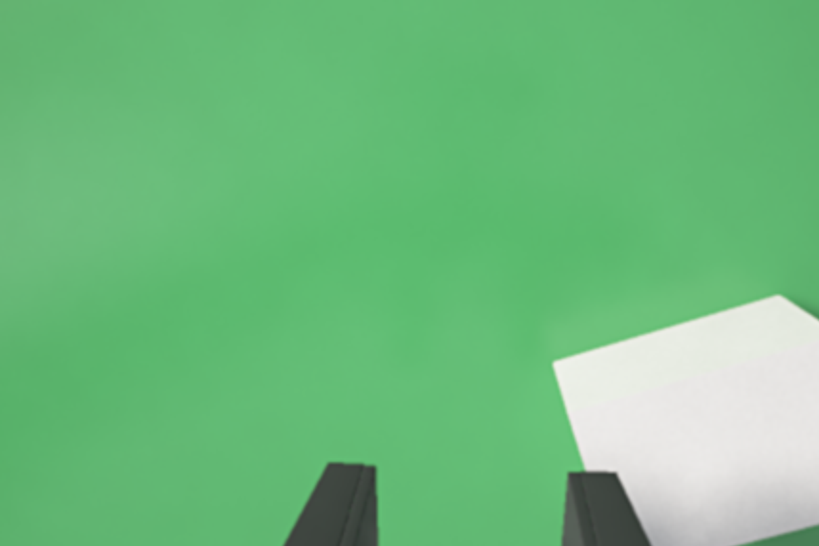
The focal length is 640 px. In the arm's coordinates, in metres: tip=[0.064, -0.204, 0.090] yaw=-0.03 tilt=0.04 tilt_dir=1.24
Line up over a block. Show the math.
Block: pixel (722, 426)
Going straight down, the gripper lands at: (470, 398)
Error right in the picture: about 0.038 m
Error up in the picture: about 0.006 m, ignoring height (the point only appears below the landing spot because of the viewpoint)
Picture right, in the arm's axes = (cos(yaw), sin(yaw)) = (cos(-0.03), sin(-0.03)) = (1.000, -0.030)
Picture up, in the arm's axes = (-sin(yaw), cos(yaw)) = (0.030, 1.000)
Move = error right * picture right + error up * picture up = 0.038 * (1.000, -0.030) + 0.006 * (0.030, 1.000) = (0.038, 0.005) m
New position = tip + move = (0.064, -0.204) + (0.038, 0.005) = (0.102, -0.199) m
Distance to move = sqrt(0.038^2 + 0.005^2) = 0.038 m
Lined up before the move (within 0.02 m)? 0.038 >= 0.02, so no
